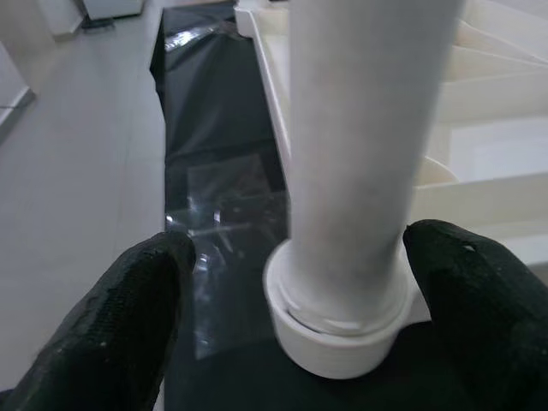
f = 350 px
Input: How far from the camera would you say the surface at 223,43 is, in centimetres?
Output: 41.6 centimetres.
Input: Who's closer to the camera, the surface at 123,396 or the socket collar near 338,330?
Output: The surface at 123,396.
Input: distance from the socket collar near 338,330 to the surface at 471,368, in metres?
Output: 0.045 metres.
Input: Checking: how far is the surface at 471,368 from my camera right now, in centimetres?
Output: 6.9 centimetres.
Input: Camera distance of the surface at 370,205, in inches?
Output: 3.3 inches.
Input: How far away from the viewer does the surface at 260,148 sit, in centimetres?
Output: 25.5 centimetres.
